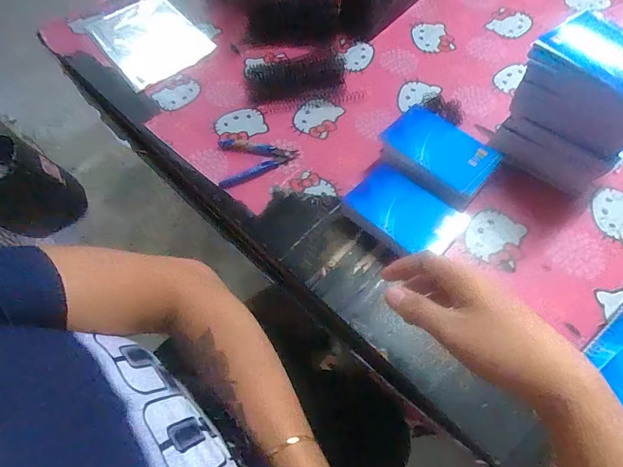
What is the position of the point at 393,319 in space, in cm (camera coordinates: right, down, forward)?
(9.5, 10.1, 42.5)

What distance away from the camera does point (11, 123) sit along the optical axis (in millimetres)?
1842

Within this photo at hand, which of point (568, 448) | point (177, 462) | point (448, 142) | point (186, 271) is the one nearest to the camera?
point (568, 448)

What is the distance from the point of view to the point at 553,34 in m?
0.402

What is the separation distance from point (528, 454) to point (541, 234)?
25.7 centimetres

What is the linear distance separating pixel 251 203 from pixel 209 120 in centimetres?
18.9

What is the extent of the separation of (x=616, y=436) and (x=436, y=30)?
2.225 ft

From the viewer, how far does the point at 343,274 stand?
461 millimetres

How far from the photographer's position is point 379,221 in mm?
449

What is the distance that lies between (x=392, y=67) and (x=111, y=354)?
604 millimetres

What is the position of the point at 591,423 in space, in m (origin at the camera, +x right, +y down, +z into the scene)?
(0.143, 0.098, 0.187)

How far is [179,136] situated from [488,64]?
539 mm

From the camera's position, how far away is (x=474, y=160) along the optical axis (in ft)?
1.505

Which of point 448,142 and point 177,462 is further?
point 448,142

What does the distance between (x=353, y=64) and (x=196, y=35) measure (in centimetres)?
32.3

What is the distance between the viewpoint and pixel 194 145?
57.8cm

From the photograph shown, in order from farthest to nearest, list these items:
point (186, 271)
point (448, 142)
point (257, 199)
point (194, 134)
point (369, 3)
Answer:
point (369, 3) → point (194, 134) → point (257, 199) → point (448, 142) → point (186, 271)

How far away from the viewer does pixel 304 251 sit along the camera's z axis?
481 mm

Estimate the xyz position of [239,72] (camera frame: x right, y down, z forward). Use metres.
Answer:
(-0.130, -0.290, 0.658)

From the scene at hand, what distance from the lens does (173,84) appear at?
2.124 feet

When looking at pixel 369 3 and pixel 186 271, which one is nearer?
pixel 186 271

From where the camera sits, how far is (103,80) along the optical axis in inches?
26.69

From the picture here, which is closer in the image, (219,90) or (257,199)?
(257,199)
